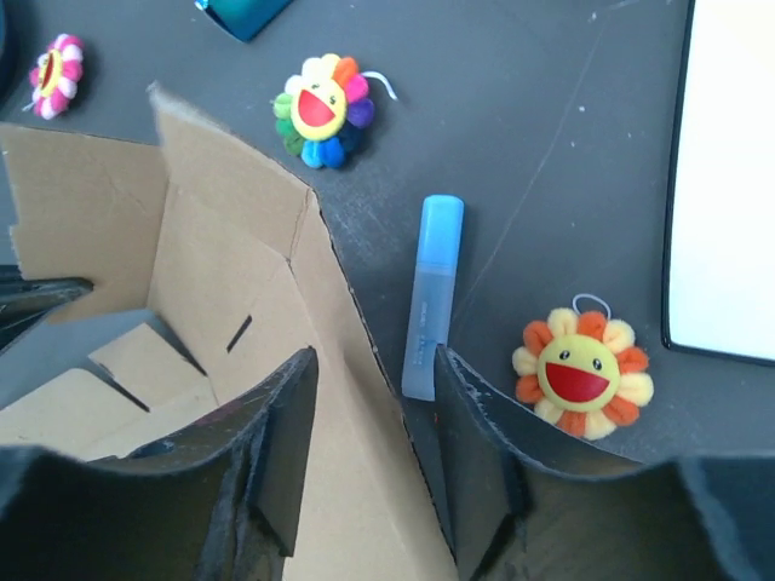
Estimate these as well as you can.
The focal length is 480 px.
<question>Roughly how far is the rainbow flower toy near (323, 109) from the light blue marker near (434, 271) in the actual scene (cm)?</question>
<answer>12.6 centimeters</answer>
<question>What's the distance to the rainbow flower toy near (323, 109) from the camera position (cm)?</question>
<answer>29.8 centimeters</answer>
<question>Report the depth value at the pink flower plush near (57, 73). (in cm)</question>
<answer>37.2 centimeters</answer>
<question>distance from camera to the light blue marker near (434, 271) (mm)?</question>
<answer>272 millimeters</answer>
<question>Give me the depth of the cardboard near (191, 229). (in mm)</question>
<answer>250 millimeters</answer>
